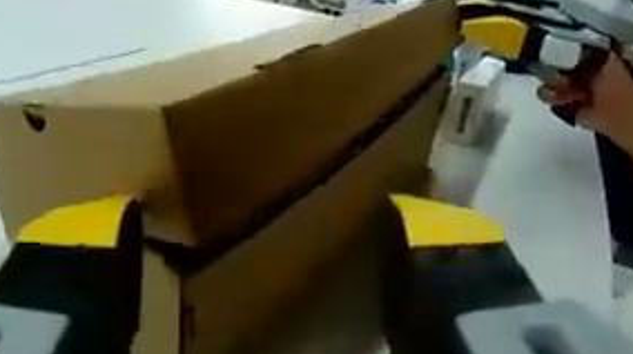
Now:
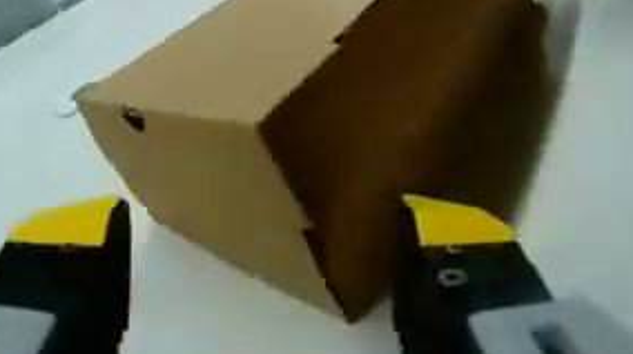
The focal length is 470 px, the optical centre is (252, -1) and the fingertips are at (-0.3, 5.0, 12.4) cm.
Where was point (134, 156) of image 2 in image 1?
[17, 157]
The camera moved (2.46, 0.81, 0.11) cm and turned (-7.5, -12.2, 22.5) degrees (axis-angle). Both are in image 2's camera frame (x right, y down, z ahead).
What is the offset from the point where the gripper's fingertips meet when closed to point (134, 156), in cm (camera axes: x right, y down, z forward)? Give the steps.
Match in image 1: (17, 157)
Lens distortion: too large to triangulate
Depth by eye ≈ 20.6 cm
Right of the camera ≈ -5.5 cm
Down from the camera ≈ 7.4 cm
From the fingertips = (right, down, depth) − fingertips = (-5.5, 7.4, 20.6) − (-0.3, 5.0, 12.4) = (-5.2, 2.4, 8.2) cm
Between the fingers? no
